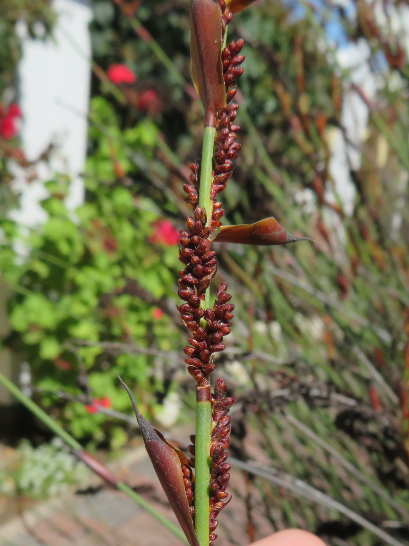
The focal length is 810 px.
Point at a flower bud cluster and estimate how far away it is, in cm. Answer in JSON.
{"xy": [227, 128], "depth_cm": 14.8}
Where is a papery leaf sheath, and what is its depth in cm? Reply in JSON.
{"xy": [256, 233], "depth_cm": 14.4}
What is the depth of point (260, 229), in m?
0.143
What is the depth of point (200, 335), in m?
0.141
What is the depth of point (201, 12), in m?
0.140
